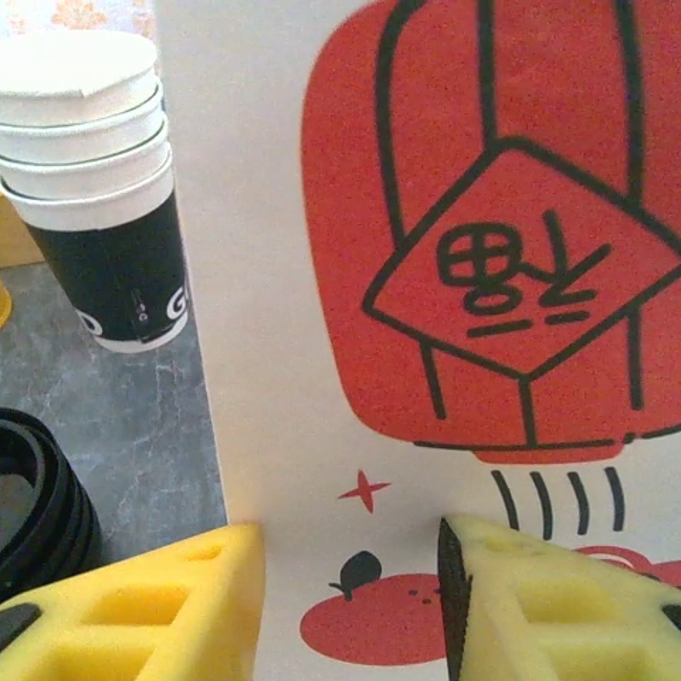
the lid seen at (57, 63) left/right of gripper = Left
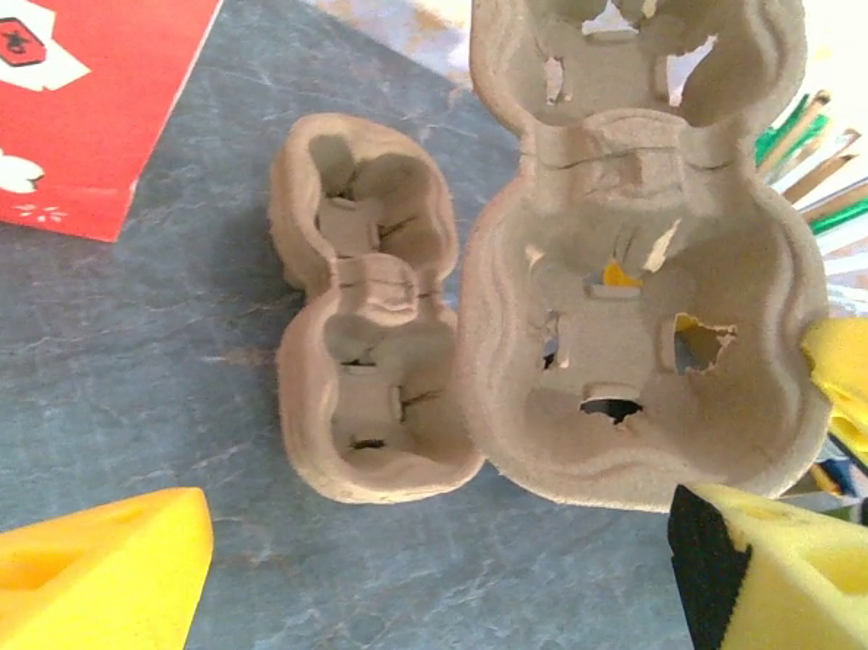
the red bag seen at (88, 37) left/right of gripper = Left
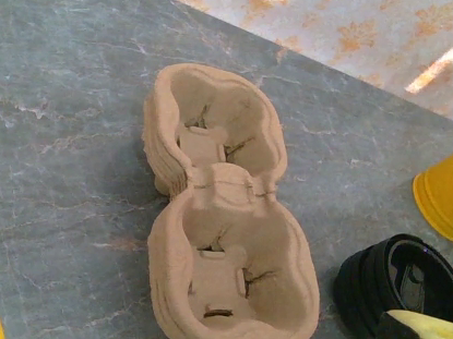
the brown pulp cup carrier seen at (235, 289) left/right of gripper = Right
